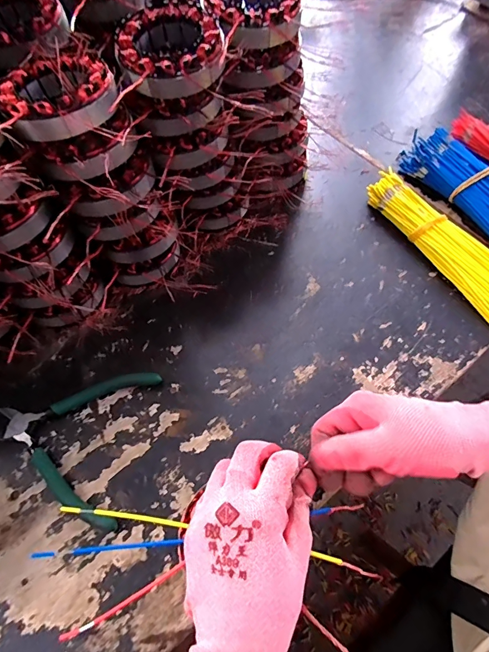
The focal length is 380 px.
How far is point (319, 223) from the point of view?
467 mm

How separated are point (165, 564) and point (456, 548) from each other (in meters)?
0.326

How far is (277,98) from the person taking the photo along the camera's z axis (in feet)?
1.275

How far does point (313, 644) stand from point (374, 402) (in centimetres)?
68.0

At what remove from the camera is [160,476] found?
322 mm

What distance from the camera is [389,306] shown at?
40.1 cm

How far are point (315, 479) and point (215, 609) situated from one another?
10.2 centimetres

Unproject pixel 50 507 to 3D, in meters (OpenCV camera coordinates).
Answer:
(-0.160, 0.150, 0.315)

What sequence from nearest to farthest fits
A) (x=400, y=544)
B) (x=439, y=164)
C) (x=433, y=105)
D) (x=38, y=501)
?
1. (x=38, y=501)
2. (x=439, y=164)
3. (x=433, y=105)
4. (x=400, y=544)

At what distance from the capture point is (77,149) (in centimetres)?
30.4

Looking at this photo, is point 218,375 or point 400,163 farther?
point 400,163

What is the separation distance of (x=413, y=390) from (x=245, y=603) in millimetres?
232

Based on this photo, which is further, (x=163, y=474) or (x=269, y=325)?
(x=269, y=325)

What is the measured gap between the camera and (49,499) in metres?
0.319

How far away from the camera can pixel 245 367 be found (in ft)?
1.224

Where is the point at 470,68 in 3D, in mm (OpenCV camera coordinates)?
(364, -412, 621)

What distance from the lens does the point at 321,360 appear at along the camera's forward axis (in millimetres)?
372

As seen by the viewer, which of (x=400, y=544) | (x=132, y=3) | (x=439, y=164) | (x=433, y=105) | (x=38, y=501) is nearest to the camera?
(x=38, y=501)

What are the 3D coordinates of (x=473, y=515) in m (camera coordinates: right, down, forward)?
(0.255, 0.211, 0.417)

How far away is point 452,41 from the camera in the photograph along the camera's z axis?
662 millimetres

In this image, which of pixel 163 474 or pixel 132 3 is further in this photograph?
pixel 132 3

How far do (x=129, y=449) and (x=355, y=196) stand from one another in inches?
15.42

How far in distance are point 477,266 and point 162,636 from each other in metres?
0.433
